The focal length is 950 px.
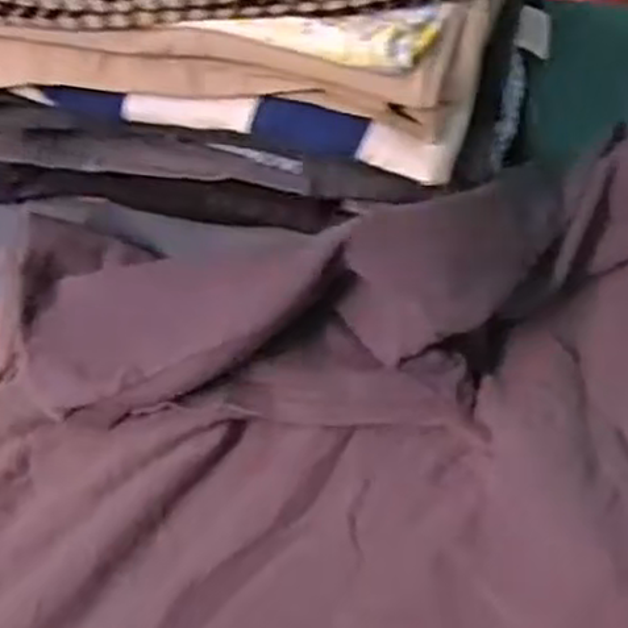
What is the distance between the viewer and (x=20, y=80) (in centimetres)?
46.0

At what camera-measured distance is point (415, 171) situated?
0.449 metres

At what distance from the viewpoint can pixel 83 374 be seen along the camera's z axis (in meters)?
0.529

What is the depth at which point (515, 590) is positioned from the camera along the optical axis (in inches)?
18.52

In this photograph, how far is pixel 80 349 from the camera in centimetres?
54.3

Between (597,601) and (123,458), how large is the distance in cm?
25.5

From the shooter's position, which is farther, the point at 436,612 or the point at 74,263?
the point at 74,263

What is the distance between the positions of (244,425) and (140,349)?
0.073 metres

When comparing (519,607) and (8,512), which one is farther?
(8,512)

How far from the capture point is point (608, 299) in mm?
550

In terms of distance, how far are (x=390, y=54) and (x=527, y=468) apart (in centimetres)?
22.4

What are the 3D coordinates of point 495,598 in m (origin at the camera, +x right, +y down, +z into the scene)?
(0.089, 0.138, 0.472)

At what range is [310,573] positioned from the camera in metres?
0.498

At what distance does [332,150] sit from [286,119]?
0.027 m

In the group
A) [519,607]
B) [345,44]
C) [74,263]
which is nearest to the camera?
[345,44]

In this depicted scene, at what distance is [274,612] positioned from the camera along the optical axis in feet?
1.600

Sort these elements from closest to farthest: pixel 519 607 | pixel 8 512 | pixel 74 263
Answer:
pixel 519 607 → pixel 8 512 → pixel 74 263

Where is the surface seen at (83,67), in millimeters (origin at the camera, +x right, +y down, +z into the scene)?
(-110, -117, 449)

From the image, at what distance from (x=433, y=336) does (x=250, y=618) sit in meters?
0.168

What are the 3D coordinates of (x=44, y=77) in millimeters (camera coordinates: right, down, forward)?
(-130, -115, 457)

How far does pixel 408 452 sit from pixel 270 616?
108 millimetres

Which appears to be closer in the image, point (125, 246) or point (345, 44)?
point (345, 44)

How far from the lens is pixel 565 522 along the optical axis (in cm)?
47.5
